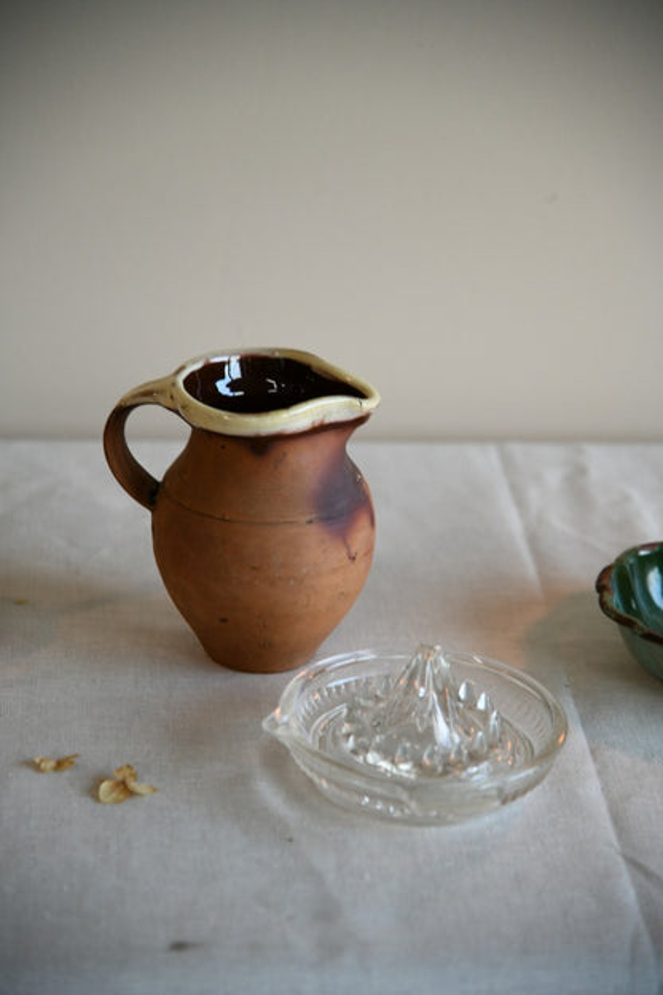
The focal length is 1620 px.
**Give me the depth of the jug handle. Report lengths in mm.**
803 mm.

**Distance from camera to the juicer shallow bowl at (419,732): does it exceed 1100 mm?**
No.

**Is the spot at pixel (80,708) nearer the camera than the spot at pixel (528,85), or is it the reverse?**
The spot at pixel (80,708).

